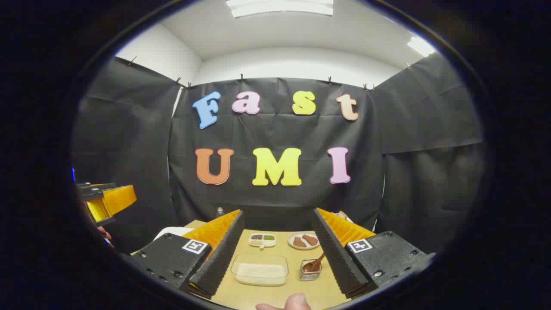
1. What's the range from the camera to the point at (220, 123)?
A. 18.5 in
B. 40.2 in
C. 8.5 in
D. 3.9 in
B
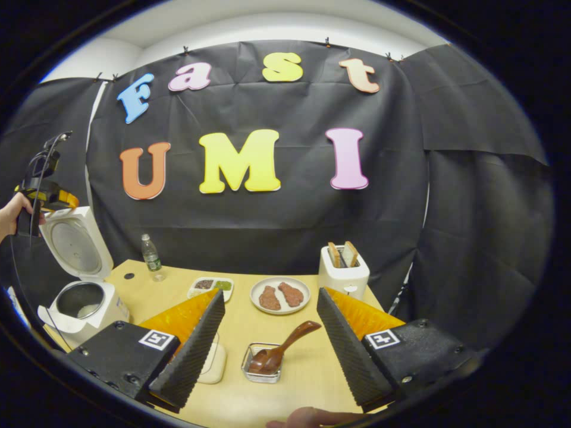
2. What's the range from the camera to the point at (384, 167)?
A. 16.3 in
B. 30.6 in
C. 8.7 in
B
